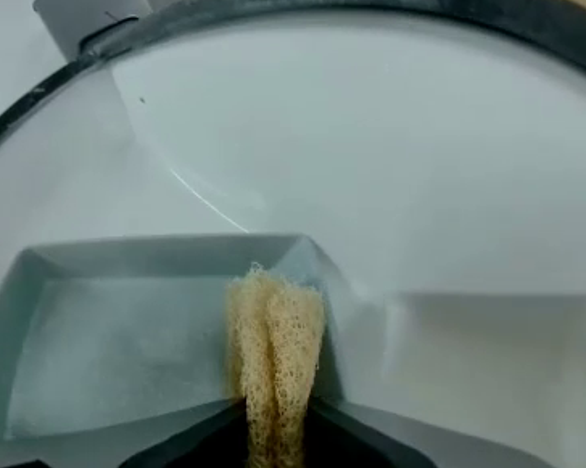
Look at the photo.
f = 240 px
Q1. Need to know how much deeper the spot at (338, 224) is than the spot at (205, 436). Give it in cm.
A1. 7.7

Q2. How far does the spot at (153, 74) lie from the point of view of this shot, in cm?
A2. 14.4

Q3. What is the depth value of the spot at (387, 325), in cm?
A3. 12.5

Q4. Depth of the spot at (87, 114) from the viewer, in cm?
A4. 17.1

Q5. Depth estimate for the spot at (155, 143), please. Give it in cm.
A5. 19.2

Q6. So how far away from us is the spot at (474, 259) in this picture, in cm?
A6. 8.9

